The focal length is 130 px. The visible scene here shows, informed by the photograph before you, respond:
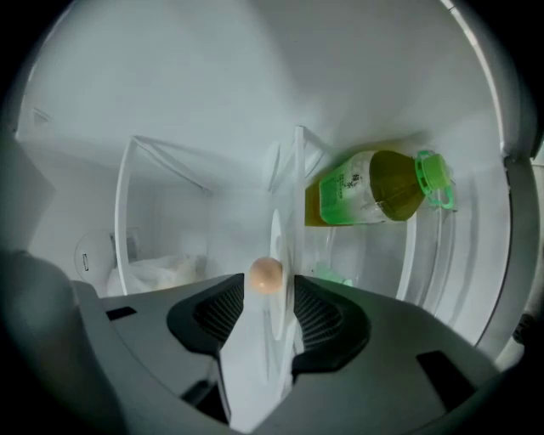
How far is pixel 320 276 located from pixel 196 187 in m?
0.435

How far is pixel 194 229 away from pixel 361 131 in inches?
17.63

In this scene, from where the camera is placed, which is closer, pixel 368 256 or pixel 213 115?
pixel 213 115

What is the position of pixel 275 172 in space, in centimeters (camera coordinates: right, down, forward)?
(0.8, -8.3, 24.0)

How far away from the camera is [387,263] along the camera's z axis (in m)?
0.295

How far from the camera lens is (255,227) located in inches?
15.12

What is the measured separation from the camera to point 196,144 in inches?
5.42

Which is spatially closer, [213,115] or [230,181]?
[213,115]

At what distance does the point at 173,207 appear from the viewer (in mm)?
359

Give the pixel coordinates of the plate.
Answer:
[276,247]

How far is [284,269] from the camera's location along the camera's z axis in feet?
0.396

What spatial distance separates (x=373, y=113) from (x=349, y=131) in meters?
0.032

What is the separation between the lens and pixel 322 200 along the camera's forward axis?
0.197 meters

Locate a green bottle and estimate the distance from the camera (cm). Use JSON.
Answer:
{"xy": [365, 198], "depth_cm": 11.3}

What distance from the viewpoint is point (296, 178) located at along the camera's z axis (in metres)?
0.108

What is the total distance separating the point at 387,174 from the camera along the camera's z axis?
10.1 centimetres

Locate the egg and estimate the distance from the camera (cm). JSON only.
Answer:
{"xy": [265, 276], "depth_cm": 11.8}

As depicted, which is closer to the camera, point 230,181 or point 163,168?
point 163,168

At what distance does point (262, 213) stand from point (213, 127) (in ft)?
0.946

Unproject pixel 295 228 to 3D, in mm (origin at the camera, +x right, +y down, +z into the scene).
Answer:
(20, 10, 106)
